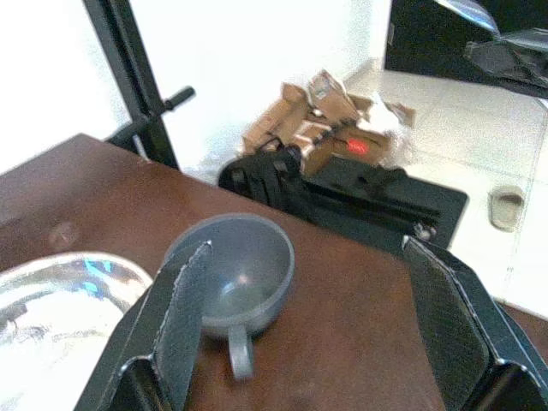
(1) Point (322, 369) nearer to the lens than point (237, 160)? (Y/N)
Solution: Y
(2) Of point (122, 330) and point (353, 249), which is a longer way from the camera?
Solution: Point (353, 249)
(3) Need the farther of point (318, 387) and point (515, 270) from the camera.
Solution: Point (515, 270)
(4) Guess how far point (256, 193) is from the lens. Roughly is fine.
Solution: About 1.01 m
